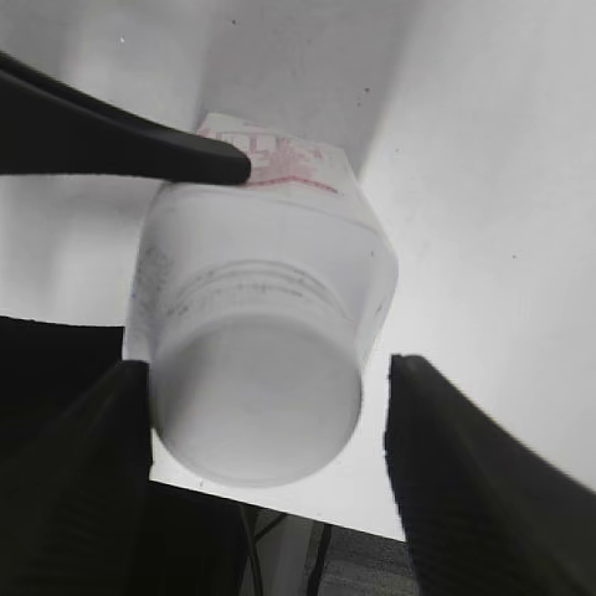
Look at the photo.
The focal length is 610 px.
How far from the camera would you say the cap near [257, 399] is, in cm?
10.7 centimeters.
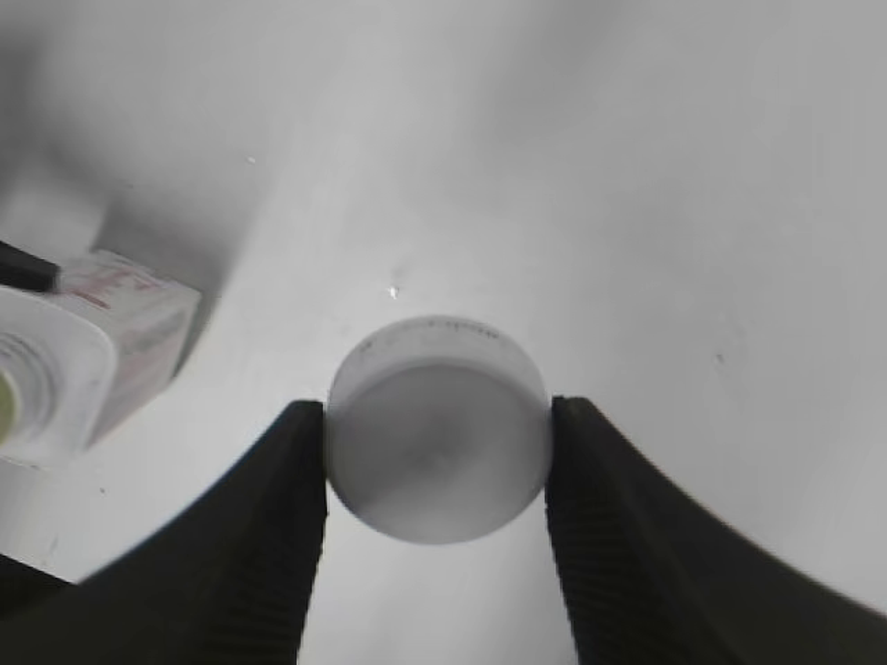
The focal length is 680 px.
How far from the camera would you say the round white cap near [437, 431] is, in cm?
10.8 centimeters.
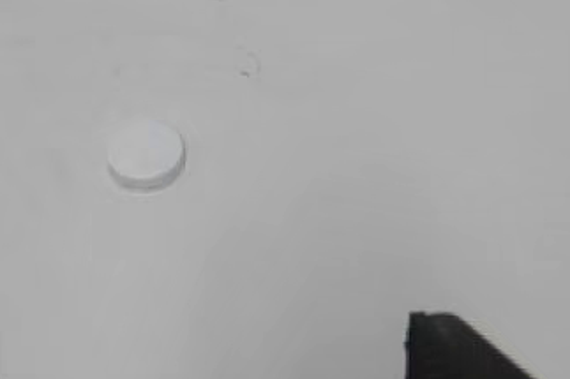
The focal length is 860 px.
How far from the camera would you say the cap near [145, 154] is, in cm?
43.3 centimeters.
